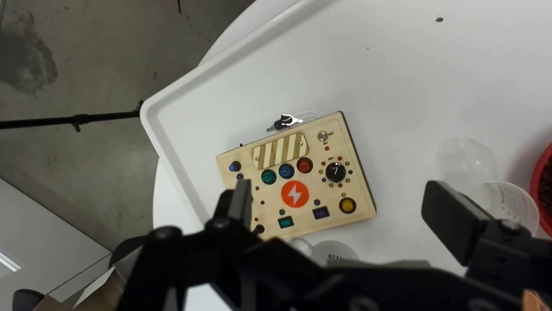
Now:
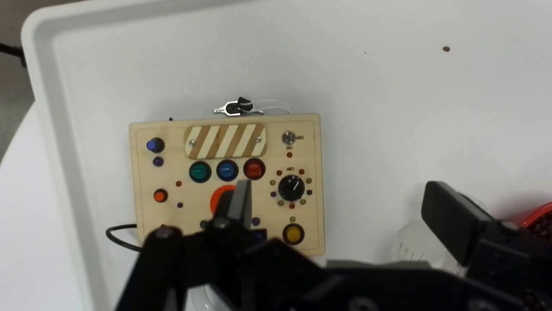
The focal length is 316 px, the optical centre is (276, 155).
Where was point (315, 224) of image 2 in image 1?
[362, 194]
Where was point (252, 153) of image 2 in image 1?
[300, 155]
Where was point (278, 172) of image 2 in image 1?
[323, 163]
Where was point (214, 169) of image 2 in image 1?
[277, 172]
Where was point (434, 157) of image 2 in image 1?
[453, 115]
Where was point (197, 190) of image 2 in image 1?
[270, 190]
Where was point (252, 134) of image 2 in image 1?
[295, 141]
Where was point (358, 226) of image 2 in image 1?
[401, 188]
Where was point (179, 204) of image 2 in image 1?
[262, 202]
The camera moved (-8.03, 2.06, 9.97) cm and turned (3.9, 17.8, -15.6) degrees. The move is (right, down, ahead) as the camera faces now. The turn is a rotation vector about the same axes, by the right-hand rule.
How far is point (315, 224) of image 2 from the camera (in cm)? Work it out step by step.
Same point in image 1: (362, 194)
Lens distortion: small
Corrected for the turn = (362, 194) rotated by (-3.9, -17.8, 15.6) degrees = (247, 223)
Shift in x = 247 - 315 = -68 px
Pixels from centre = 247 - 276 = -29 px
Depth = (focal length × move right - pixels from centre × move ahead) / shift = (316 × (-8.03) - (-29) × 9.97) / (-68) = (-2537.48 - (-289.13)) / (-68) = -2248.35 / (-68) = 33.1 cm
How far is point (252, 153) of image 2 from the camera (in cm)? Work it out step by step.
Same point in image 1: (300, 155)
Lens distortion: small
Corrected for the turn = (300, 155) rotated by (-3.9, -17.8, 15.6) degrees = (198, 170)
Shift in x = 198 - 252 = -54 px
Pixels from centre = 198 - 276 = -78 px
Depth = (focal length × move right - pixels from centre × move ahead) / shift = (316 × (-8.03) - (-78) × 9.97) / (-54) = (-2537.48 - (-777.66)) / (-54) = -1759.82 / (-54) = 32.6 cm
